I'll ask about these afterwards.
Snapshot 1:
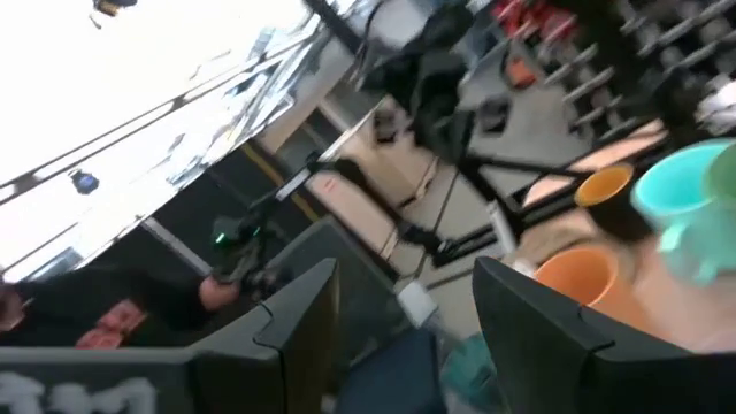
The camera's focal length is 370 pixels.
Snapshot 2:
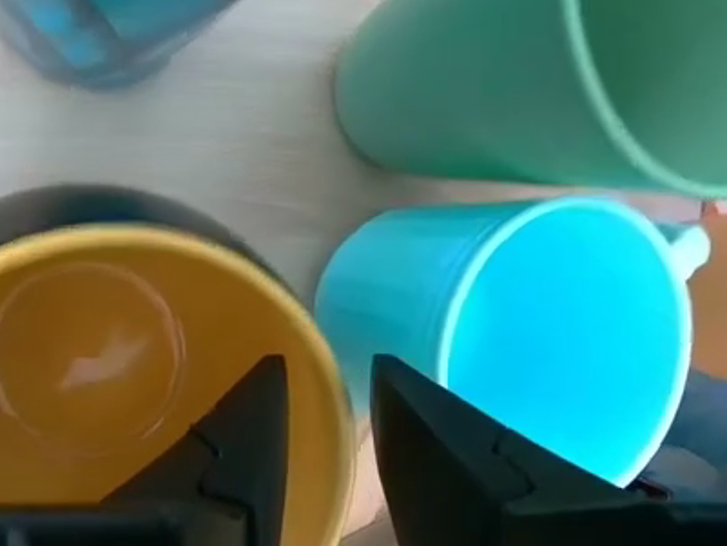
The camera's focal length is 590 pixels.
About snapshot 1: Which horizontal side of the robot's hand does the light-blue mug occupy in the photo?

Right.

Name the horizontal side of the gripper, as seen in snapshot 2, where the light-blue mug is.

Right.

